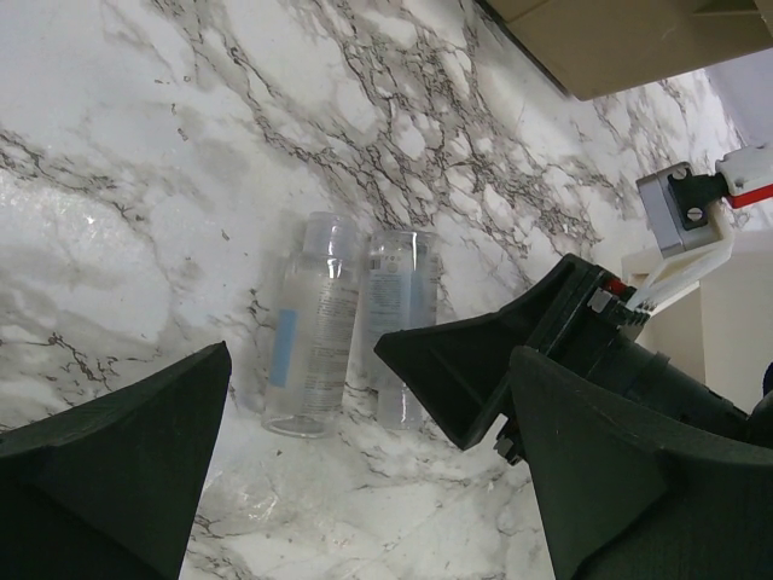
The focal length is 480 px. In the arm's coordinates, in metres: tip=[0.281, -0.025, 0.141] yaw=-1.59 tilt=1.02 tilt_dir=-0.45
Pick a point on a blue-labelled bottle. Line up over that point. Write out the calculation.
Blue-labelled bottle: at (308, 337)
Spot straight below the gripper: (242, 333)
Gap right in the image ≈ 0.023 m
Gap up in the image ≈ -0.001 m
Image right, in the arm's axes = (cos(yaw), sin(yaw)) = (cos(-1.59), sin(-1.59)) = (-0.019, -1.000)
Image up, in the arm's axes = (-sin(yaw), cos(yaw)) = (1.000, -0.019)
Move = gap right · image right + gap up · image up = 0.023 · (-0.019, -1.000) + (-0.001) · (1.000, -0.019) = (-0.001, -0.023) m
Target = tip + move = (0.281, -0.025) + (-0.001, -0.023) = (0.280, -0.048) m
Distance to move = √((-0.001)² + (-0.023)²) = 0.023 m
Lined up before the move (within 0.02 m)? 0.023 ≥ 0.02, so no
